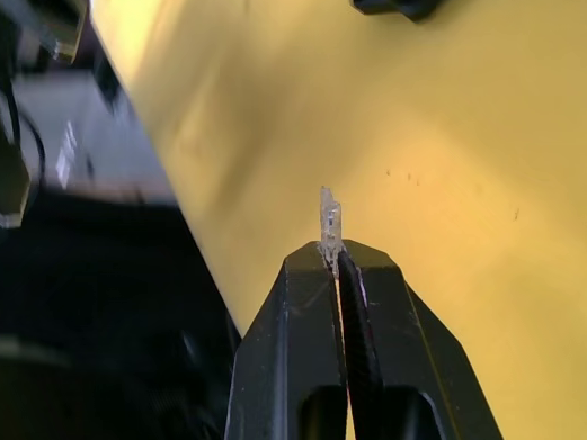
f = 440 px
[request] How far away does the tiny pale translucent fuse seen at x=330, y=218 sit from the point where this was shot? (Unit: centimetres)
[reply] I'd estimate 9.7 cm.
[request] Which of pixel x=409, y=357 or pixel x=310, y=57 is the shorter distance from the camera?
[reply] The nearer one is pixel x=409, y=357.
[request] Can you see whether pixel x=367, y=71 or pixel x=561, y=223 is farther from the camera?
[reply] Pixel x=367, y=71 is further away.
